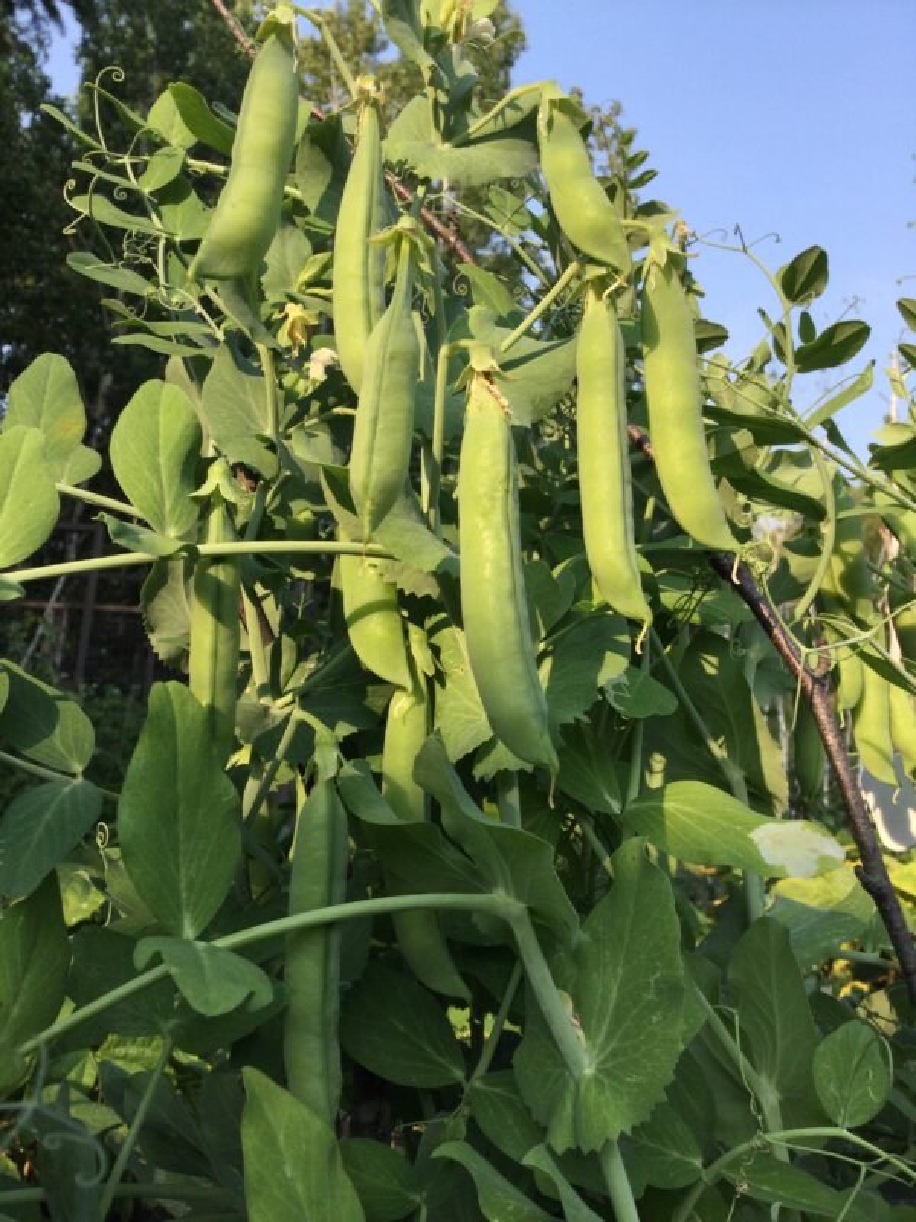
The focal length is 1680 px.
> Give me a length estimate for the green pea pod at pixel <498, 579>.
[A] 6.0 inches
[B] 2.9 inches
B
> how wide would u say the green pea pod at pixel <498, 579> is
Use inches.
0.5 inches.
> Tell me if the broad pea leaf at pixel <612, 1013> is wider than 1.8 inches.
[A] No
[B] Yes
A
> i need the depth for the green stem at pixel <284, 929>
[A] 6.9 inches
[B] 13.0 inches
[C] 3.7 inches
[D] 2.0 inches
B
